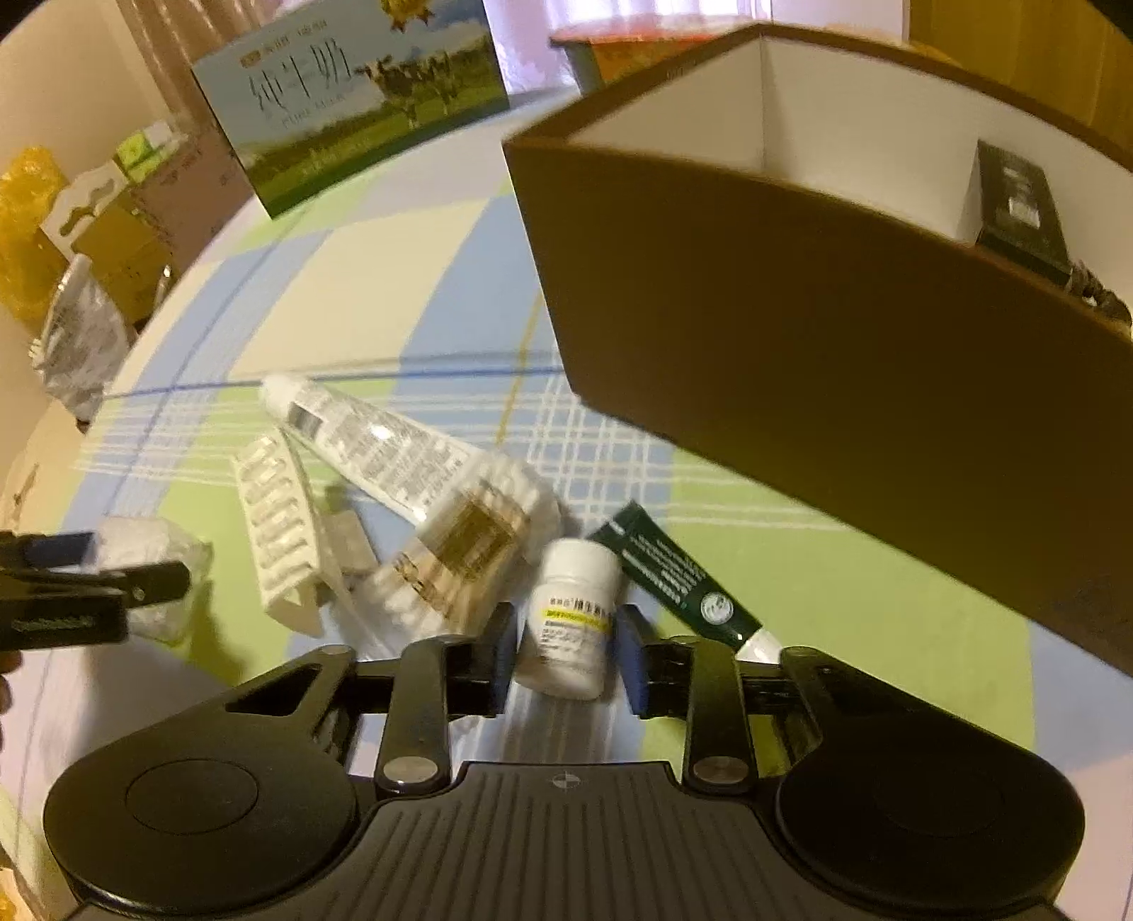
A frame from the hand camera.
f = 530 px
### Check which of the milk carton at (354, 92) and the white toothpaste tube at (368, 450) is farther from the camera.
The milk carton is deeper.

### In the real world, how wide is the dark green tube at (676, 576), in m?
I'd estimate 0.018m.

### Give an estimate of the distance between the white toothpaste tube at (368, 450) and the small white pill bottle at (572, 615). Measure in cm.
Around 12.4cm, point to point.

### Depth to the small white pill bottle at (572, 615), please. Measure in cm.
The camera is 15.1cm from the small white pill bottle at (572, 615).

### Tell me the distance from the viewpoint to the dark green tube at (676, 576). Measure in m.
Around 0.166m.

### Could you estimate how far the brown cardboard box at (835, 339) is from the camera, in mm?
I'd say 115mm.

